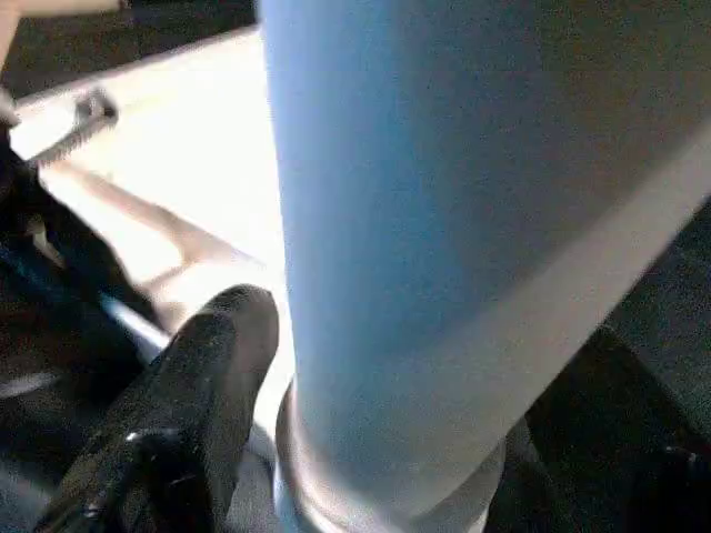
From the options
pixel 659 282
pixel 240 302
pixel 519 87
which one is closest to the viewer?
pixel 519 87

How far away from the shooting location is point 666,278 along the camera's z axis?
0.656 feet

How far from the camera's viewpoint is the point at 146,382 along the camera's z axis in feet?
0.219

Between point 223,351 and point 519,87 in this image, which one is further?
point 223,351

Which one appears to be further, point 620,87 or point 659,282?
point 659,282

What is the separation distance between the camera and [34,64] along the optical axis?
459 mm

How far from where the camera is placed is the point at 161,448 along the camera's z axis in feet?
0.192

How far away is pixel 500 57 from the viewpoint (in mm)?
38

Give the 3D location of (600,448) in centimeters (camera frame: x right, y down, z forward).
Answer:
(3.7, 2.6, 6.4)

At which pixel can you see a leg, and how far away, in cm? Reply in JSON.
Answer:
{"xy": [444, 222], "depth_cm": 4.8}

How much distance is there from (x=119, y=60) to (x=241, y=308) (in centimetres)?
50.1

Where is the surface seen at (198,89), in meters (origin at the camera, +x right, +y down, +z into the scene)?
(-0.122, -0.143, 0.346)

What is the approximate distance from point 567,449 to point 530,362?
17 mm

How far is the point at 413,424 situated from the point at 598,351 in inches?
1.37

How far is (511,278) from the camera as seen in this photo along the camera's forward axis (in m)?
0.051

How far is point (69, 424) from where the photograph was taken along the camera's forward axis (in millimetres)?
151

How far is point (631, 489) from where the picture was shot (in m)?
0.060
